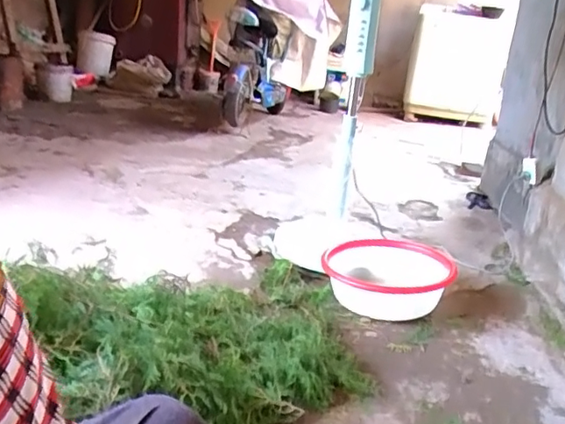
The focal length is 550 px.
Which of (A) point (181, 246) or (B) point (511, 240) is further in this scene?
(B) point (511, 240)

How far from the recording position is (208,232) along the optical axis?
5.879 feet

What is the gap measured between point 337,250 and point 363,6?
70.5 cm

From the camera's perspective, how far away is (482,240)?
2.038m

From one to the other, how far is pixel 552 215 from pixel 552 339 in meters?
0.516

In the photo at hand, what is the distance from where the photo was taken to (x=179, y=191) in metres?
2.106

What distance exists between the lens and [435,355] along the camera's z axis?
1.295 m

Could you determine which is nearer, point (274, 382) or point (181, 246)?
point (274, 382)

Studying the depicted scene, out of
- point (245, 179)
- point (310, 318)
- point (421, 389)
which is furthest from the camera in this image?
point (245, 179)

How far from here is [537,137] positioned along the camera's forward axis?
2.030 meters

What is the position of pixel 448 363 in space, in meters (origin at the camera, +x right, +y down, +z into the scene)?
(0.384, 0.348, 1.273)

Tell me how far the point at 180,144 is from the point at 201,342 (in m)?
1.874

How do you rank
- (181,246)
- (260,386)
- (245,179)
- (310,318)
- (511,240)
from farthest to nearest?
(245,179)
(511,240)
(181,246)
(310,318)
(260,386)

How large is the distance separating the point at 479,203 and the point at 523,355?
119.8 centimetres

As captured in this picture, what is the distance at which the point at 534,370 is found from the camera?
1262 millimetres

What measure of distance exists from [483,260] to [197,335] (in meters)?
1.120

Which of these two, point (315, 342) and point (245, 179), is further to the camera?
point (245, 179)

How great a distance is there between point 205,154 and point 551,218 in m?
1.520

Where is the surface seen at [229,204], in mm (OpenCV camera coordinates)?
(-201, -29, 2076)

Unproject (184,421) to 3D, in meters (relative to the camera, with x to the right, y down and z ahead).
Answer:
(-0.082, 0.176, 0.472)

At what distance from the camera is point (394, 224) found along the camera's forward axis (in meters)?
2.092

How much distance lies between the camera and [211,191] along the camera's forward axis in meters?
2.186

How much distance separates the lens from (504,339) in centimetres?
139.1
